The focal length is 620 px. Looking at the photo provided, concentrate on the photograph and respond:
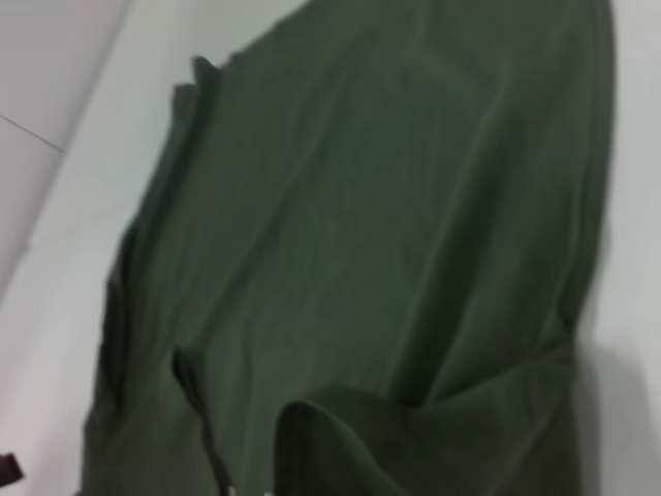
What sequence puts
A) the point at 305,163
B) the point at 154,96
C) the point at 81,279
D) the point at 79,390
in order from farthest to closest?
the point at 154,96 > the point at 81,279 > the point at 79,390 > the point at 305,163

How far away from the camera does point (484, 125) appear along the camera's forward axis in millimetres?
372

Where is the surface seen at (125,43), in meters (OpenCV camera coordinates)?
(-0.350, -0.343, 1.048)

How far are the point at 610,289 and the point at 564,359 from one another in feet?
0.127

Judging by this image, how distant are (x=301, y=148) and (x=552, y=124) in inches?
8.91

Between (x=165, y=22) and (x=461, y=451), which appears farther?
(x=165, y=22)

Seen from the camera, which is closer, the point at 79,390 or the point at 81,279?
the point at 79,390

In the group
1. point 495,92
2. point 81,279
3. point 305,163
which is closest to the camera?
point 495,92

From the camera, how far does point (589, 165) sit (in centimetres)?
31.3

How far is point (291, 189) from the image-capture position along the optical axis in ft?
1.616

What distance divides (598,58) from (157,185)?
458 millimetres

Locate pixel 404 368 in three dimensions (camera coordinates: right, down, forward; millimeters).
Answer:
(34, 60, 319)

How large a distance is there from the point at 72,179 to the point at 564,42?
0.767 m

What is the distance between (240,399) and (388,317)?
0.420 feet

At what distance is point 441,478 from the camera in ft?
0.811

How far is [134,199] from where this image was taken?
722mm

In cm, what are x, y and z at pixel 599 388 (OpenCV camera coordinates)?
(11.0, 5.7, 26.5)

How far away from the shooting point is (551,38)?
0.370 metres

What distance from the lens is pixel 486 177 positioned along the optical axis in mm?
351

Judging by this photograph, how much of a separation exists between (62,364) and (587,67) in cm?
56.2

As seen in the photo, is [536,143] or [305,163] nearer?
[536,143]

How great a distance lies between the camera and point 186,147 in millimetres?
651

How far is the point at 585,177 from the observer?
0.311 m
